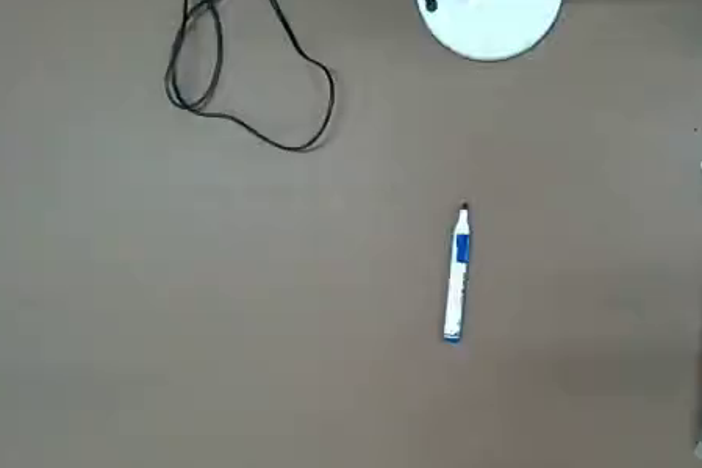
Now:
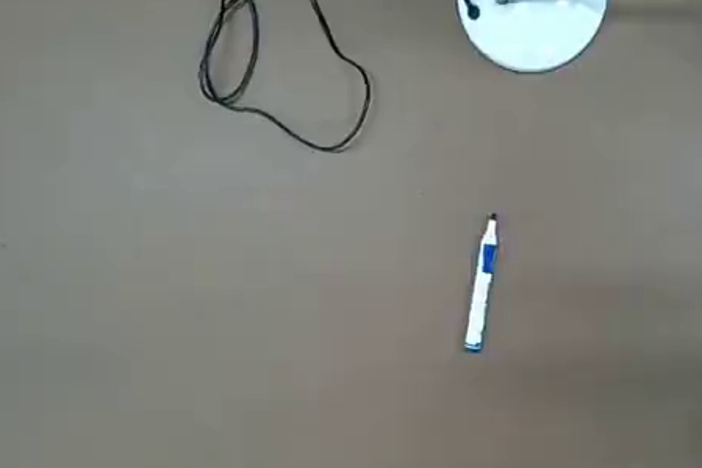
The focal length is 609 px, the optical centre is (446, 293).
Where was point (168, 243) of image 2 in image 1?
[145, 251]
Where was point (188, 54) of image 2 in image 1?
[154, 63]
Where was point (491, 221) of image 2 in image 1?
[463, 211]
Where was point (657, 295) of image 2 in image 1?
[633, 276]
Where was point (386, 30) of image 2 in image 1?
[348, 28]
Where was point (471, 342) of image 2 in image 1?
[450, 332]
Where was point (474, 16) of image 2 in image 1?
[432, 9]
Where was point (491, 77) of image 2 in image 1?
[454, 68]
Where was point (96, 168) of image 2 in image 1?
[71, 181]
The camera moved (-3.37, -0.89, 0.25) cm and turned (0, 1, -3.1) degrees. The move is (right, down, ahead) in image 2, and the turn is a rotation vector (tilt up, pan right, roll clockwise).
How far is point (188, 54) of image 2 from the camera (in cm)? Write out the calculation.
Same point in image 1: (154, 63)
Lens distortion: small
With the camera's turn undone = (154, 63) rotated by (0, -1, 3.1) degrees = (154, 45)
Shift in x = 154 − 188 = -34 px
Pixels from centre = 154 − 446 = -292 px
Depth = (focal length × move right − pixels from centre × move ahead) / shift = (609 × (-3.37) − (-292) × 0.25) / (-34) = (-2052.33 − (-73)) / (-34) = -1979.33 / (-34) = 58.2 cm
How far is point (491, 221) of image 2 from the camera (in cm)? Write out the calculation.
Same point in image 1: (463, 211)
Lens distortion: small
With the camera's turn undone = (463, 211) rotated by (0, -1, 3.1) degrees = (457, 212)
Shift in x = 457 − 491 = -34 px
Pixels from centre = 457 − 446 = 11 px
Depth = (focal length × move right − pixels from centre × move ahead) / shift = (609 × (-3.37) − 11 × 0.25) / (-34) = (-2052.33 − 2.75) / (-34) = -2055.08 / (-34) = 60.4 cm
